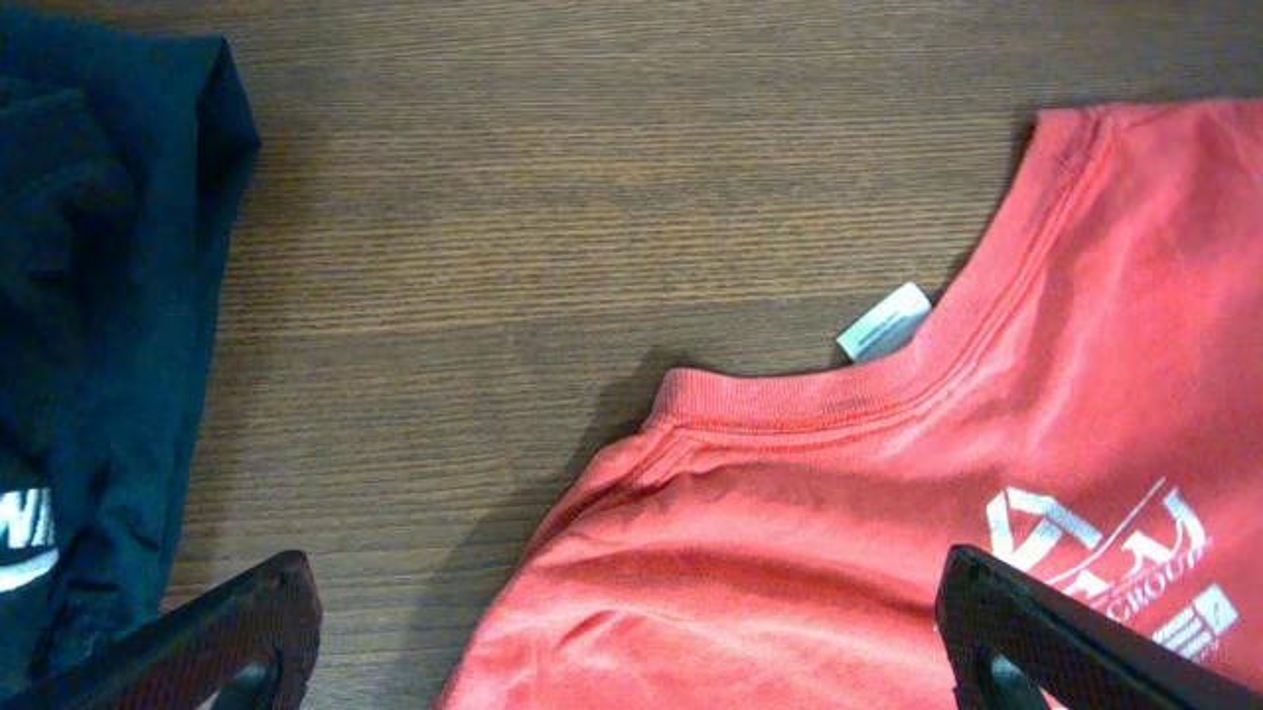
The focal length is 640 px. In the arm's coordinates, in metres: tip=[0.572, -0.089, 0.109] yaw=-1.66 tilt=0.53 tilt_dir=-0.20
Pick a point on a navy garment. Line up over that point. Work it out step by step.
Navy garment: at (129, 139)
Where the gripper would land: (605, 488)
Error right in the image ≈ -0.123 m
Error up in the image ≈ 0.091 m
Image right, in the arm's axes = (cos(yaw), sin(yaw)) = (cos(-1.66), sin(-1.66)) = (-0.089, -0.996)
Image up, in the arm's axes = (-sin(yaw), cos(yaw)) = (0.996, -0.089)
Move = error right × image right + error up × image up = -0.123 × (-0.089, -0.996) + 0.091 × (0.996, -0.089) = (0.102, 0.114) m
Target = tip + move = (0.572, -0.089) + (0.102, 0.114) = (0.674, 0.025) m
Length of the move = √(0.102² + 0.114²) = 0.153 m
Lined up before moving (within 0.02 m)? 0.153 ≥ 0.02, so no
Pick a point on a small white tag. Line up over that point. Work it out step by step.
Small white tag: at (879, 334)
Where the gripper would land: (605, 488)
Error right in the image ≈ 0.092 m
Error up in the image ≈ 0.050 m
Image right, in the arm's axes = (cos(yaw), sin(yaw)) = (cos(-1.66), sin(-1.66)) = (-0.089, -0.996)
Image up, in the arm's axes = (-sin(yaw), cos(yaw)) = (0.996, -0.089)
Move = error right × image right + error up × image up = 0.092 × (-0.089, -0.996) + 0.050 × (0.996, -0.089) = (0.042, -0.096) m
Target = tip + move = (0.572, -0.089) + (0.042, -0.096) = (0.614, -0.185) m
Length of the move = √(0.042² + (-0.096)²) = 0.105 m
Lined up before moving (within 0.02 m)? 0.105 ≥ 0.02, so no
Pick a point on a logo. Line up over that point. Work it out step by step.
Logo: at (32, 533)
Where the gripper would land: (605, 488)
Error right in the image ≈ -0.146 m
Error up in the image ≈ -0.008 m
Image right, in the arm's axes = (cos(yaw), sin(yaw)) = (cos(-1.66), sin(-1.66)) = (-0.089, -0.996)
Image up, in the arm's axes = (-sin(yaw), cos(yaw)) = (0.996, -0.089)
Move = error right × image right + error up × image up = -0.146 × (-0.089, -0.996) + (-0.008) × (0.996, -0.089) = (0.005, 0.146) m
Target = tip + move = (0.572, -0.089) + (0.005, 0.146) = (0.577, 0.057) m
Length of the move = √(0.005² + 0.146²) = 0.146 m
Lined up before moving (within 0.02 m)? 0.146 ≥ 0.02, so no
